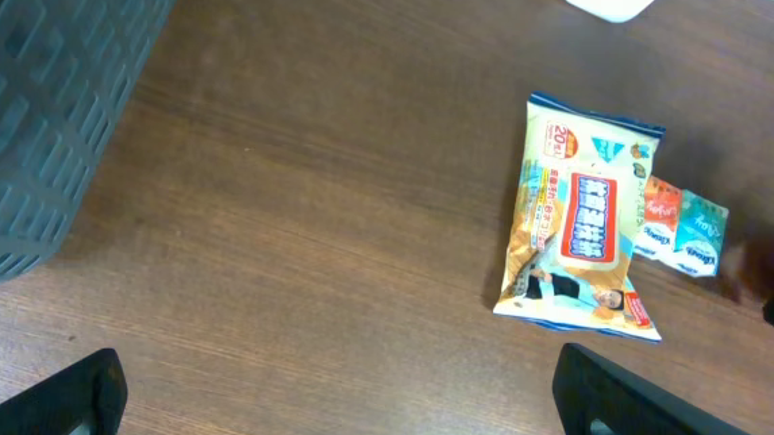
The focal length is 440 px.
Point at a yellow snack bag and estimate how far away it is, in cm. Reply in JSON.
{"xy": [568, 291], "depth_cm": 38.1}
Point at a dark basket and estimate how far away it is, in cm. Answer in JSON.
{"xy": [31, 39], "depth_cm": 18.5}
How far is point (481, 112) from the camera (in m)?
0.438
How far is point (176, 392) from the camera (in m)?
0.334
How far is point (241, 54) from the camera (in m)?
0.398
